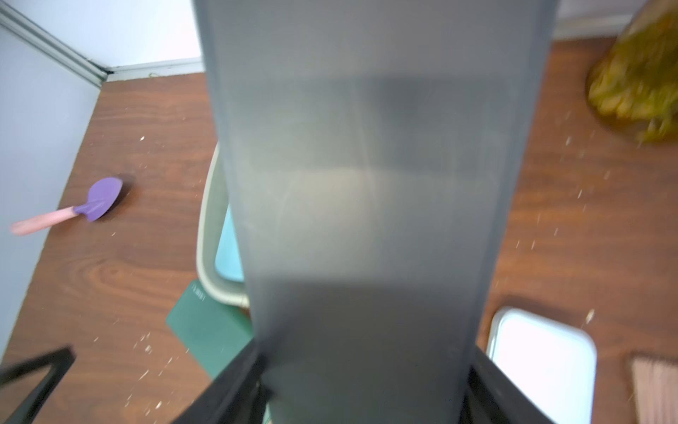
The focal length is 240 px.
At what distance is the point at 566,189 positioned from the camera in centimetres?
30.6

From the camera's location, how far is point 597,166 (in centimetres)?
30.6

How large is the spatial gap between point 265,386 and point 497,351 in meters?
0.271

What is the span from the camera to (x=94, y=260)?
16.54 inches

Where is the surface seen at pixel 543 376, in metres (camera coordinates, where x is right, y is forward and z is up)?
(0.199, 0.240, -0.154)

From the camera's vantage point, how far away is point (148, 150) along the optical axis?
0.468 meters

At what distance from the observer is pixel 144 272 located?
1.290 ft

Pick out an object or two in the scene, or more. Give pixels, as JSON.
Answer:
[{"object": "dark grey pencil case", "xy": [367, 184]}]

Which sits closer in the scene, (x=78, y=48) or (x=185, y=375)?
(x=185, y=375)

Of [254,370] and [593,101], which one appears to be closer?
[254,370]

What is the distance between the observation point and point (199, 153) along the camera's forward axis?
44.1cm

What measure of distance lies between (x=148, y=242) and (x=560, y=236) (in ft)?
2.019

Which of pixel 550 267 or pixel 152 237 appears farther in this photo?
pixel 152 237

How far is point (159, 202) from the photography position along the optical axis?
1.400 ft

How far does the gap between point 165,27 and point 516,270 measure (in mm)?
657

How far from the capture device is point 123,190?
1.485ft

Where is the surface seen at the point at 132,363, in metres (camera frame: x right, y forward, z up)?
(-0.321, 0.355, -0.209)

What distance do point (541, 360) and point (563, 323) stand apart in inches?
2.31
